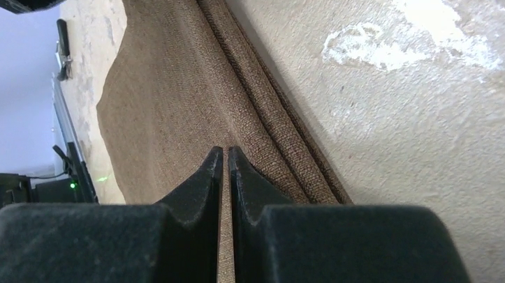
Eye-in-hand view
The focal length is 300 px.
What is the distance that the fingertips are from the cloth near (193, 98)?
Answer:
Around 4.1 centimetres, I'd say.
